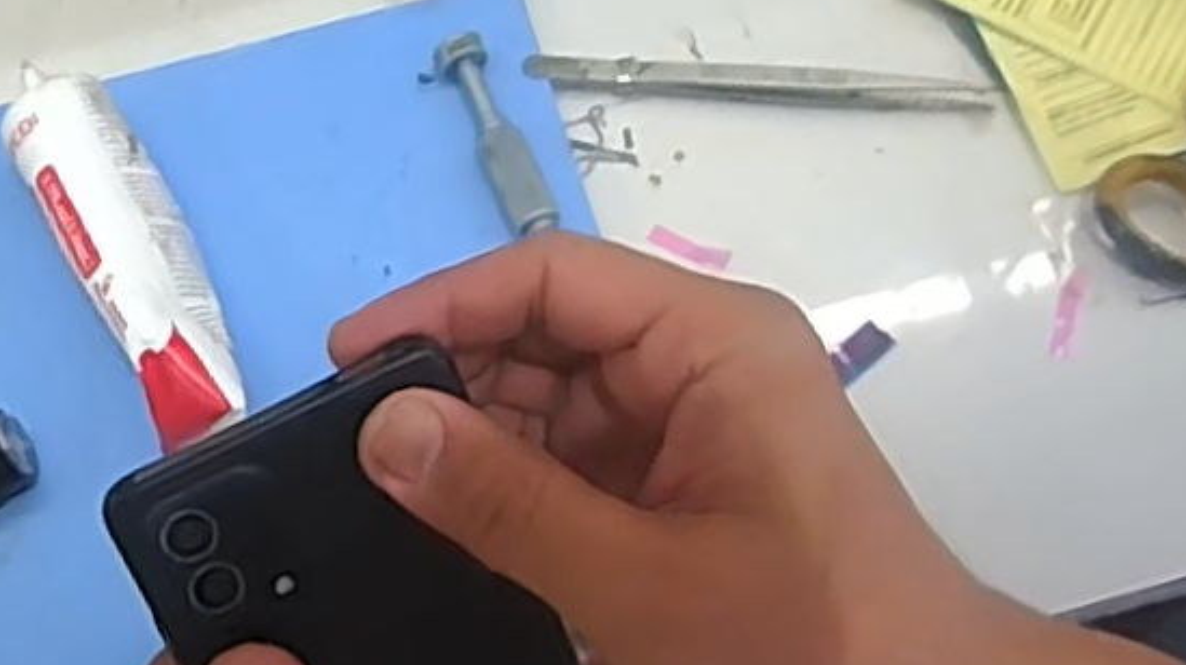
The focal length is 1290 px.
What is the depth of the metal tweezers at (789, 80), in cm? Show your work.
Opposite edges: (526, 71), (995, 98)
True size parallel to the image plane ≈ 16.2 cm
Size in the image = √((995 - 526)² + (98 - 71)²) = 470 px
Depth = focal length × true size / size in the image = 1290 × 16.2 / 470 = 44.5 cm
